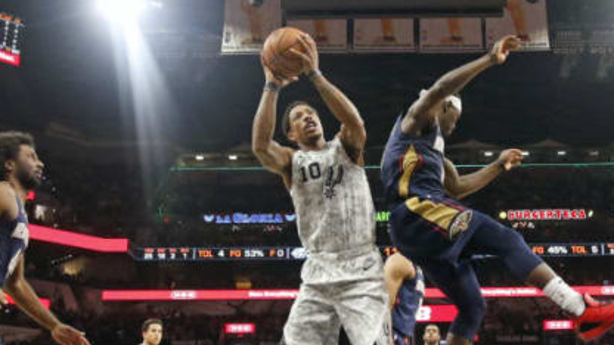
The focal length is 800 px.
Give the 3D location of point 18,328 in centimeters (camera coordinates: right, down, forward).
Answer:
(-1045, 564, 2876)

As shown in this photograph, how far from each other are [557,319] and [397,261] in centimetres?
2414

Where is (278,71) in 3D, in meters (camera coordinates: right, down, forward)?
(-0.18, -0.62, 4.92)

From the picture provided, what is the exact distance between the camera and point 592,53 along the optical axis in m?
22.2

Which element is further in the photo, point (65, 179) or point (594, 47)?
point (65, 179)

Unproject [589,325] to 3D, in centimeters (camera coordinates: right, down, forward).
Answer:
(186, 101, 527)

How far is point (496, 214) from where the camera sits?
2930cm

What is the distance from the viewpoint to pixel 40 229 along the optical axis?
2760cm

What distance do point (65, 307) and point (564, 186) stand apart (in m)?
19.7

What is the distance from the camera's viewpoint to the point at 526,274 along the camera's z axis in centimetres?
526

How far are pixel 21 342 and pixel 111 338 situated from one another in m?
3.36

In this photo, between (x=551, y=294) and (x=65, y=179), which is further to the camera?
(x=65, y=179)

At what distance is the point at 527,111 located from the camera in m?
28.3

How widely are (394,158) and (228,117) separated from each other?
83.2 ft

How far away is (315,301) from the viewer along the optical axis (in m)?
4.91

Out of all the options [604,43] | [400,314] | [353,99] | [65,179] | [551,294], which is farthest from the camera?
[65,179]

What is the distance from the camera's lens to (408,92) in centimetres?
2521

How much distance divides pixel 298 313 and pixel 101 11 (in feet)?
57.1

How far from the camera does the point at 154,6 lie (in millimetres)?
20689

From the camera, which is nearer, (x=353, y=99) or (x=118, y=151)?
(x=353, y=99)

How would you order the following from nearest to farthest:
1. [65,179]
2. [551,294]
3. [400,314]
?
[551,294] → [400,314] → [65,179]

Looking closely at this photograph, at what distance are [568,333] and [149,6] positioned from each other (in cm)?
1969

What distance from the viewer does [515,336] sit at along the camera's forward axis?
29737 millimetres
